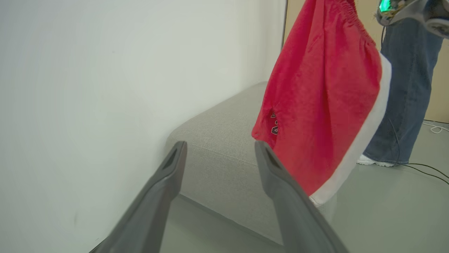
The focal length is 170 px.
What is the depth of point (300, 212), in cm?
6.5
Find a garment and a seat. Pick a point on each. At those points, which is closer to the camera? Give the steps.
Garment: pixel (322, 105), depth ≈ 25.1 cm
Seat: pixel (224, 122), depth ≈ 58.9 cm
Compare the depths: 25.1 < 58.9
Closer to the camera: garment
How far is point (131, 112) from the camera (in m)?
0.508
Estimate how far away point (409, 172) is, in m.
0.824
